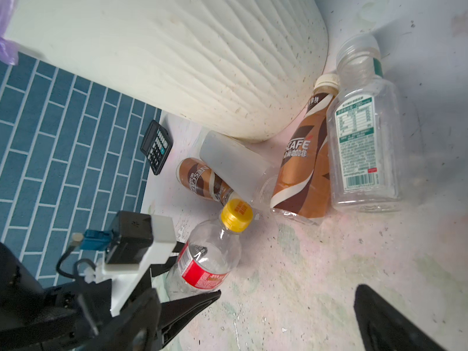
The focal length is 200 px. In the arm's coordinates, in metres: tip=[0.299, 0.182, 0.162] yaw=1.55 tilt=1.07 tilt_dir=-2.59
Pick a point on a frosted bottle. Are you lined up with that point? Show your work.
Frosted bottle: at (233, 161)
Spot straight below the gripper: (359, 279)
Error right in the picture ≈ -0.119 m
Error up in the picture ≈ 0.141 m
Picture right, in the arm's axes = (cos(yaw), sin(yaw)) = (cos(1.55), sin(1.55)) = (0.021, 1.000)
Picture up, in the arm's axes = (-sin(yaw), cos(yaw)) = (-1.000, 0.021)
Move = error right * picture right + error up * picture up = -0.119 * (0.021, 1.000) + 0.141 * (-1.000, 0.021) = (-0.143, -0.116) m
Target = tip + move = (0.299, 0.182) + (-0.143, -0.116) = (0.156, 0.066) m
Distance to move = sqrt((-0.143)^2 + (-0.116)^2) = 0.184 m
Lined up (within 0.02 m)? 0.184 >= 0.02, so no
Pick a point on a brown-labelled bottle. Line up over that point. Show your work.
Brown-labelled bottle: at (303, 161)
Spot straight below the gripper: (359, 279)
Error right in the picture ≈ -0.013 m
Error up in the picture ≈ 0.103 m
Picture right, in the arm's axes = (cos(yaw), sin(yaw)) = (cos(1.55), sin(1.55)) = (0.021, 1.000)
Picture up, in the arm's axes = (-sin(yaw), cos(yaw)) = (-1.000, 0.021)
Move = error right * picture right + error up * picture up = -0.013 * (0.021, 1.000) + 0.103 * (-1.000, 0.021) = (-0.103, -0.011) m
Target = tip + move = (0.299, 0.182) + (-0.103, -0.011) = (0.196, 0.171) m
Distance to move = sqrt((-0.103)^2 + (-0.011)^2) = 0.104 m
Lined up already (within 0.02 m)? 0.104 >= 0.02, so no
